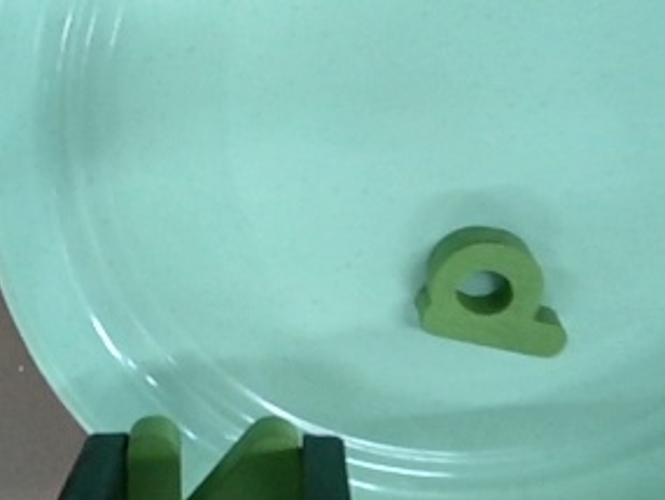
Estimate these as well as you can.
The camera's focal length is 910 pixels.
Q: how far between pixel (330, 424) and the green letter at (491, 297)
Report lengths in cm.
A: 4.8
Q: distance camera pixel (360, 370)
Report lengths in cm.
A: 20.9
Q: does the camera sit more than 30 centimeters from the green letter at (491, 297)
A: No
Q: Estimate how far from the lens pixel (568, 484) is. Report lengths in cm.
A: 22.1
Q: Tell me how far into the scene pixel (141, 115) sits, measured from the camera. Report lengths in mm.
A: 179
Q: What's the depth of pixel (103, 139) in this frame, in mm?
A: 177
